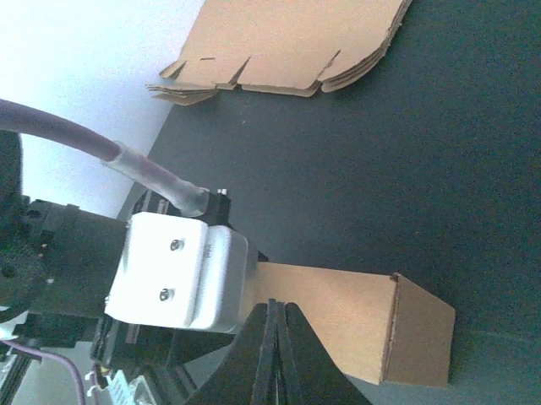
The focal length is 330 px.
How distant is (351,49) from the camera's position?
365mm

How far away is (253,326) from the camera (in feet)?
0.243

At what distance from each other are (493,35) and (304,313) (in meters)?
0.276

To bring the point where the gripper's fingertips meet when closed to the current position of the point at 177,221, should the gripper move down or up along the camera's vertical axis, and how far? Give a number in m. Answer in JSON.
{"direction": "up", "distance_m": 0.026}

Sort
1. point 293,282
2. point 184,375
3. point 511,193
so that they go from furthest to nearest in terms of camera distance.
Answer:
1. point 184,375
2. point 511,193
3. point 293,282

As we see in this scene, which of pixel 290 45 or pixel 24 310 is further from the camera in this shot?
pixel 290 45

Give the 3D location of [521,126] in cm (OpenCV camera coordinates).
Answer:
(18.3, -5.5, 23.5)

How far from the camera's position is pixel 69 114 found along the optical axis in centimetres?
65.6

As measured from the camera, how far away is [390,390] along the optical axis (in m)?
0.236

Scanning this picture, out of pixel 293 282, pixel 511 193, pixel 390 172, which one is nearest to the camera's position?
pixel 293 282

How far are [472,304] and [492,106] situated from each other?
151 mm

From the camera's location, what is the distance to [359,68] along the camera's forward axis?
1.122 ft

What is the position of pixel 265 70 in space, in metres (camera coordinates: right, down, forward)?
(-0.002, -0.189, 0.467)

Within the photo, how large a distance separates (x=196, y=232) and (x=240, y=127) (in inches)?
14.79

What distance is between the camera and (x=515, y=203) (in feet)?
0.730

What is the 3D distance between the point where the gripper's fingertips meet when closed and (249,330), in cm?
2.4

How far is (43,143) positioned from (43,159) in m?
0.032

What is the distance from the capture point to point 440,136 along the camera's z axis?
0.274m

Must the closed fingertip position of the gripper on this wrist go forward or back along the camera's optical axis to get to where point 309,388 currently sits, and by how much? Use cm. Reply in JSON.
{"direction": "back", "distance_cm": 4.4}

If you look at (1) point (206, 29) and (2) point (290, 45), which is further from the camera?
(1) point (206, 29)

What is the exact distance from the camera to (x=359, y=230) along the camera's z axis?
29.7 centimetres

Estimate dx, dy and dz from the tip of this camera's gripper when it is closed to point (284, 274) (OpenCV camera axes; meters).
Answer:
(0.008, 0.012, 0.115)

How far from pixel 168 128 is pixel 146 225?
563mm

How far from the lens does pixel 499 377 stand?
19.9 cm

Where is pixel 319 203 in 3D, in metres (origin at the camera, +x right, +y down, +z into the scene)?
(0.054, 0.000, 0.338)

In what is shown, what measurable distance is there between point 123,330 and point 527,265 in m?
0.241
